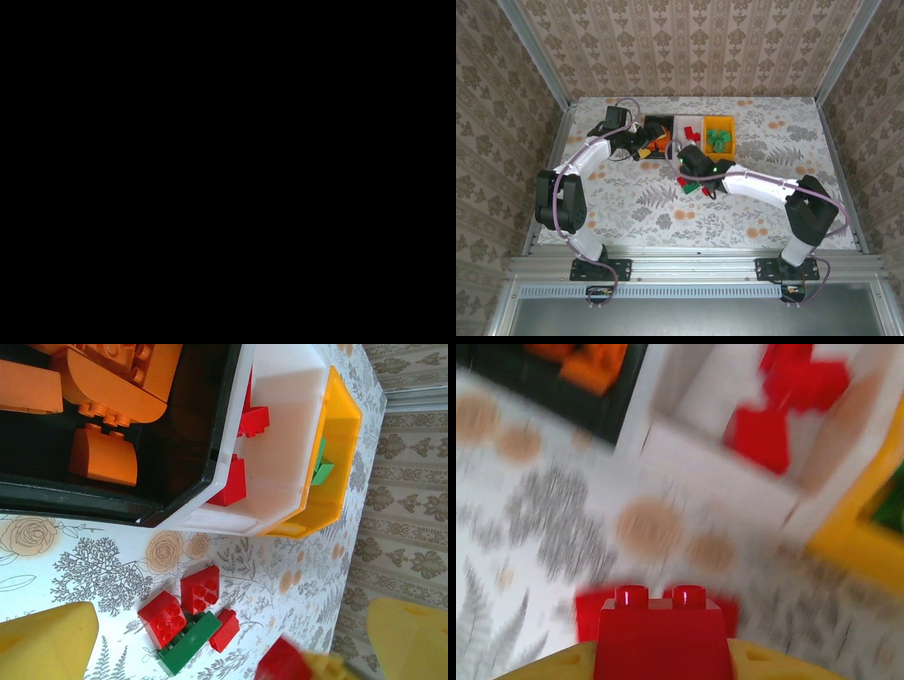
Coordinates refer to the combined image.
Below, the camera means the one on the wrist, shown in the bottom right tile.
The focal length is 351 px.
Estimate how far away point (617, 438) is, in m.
0.199
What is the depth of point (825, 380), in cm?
22.1
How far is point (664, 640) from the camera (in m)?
0.081
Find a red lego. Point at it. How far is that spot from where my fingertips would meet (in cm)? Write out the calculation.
Where the fingertips would meet: at (661, 659), depth ≈ 9.3 cm
Red lego: at (664, 656), depth ≈ 7.8 cm
Forward = object depth - fingertip depth = 7.8 - 9.3 = -1.5 cm
Right of the fingertips ≈ 0.0 cm
Down from the fingertips ≈ -0.6 cm
Distance = sqrt(forward^2 + right^2 + down^2) = sqrt((-1.5)^2 + 0.0^2 + (-0.6)^2) = 1.6 cm
